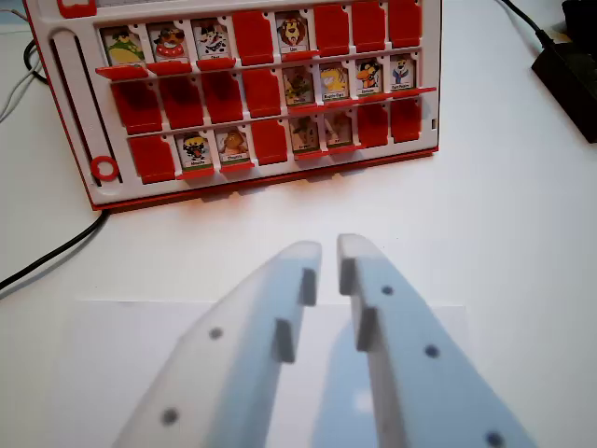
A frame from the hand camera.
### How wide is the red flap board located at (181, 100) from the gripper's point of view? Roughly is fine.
Roughly 27 mm.

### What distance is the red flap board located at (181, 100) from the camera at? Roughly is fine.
Roughly 248 mm.

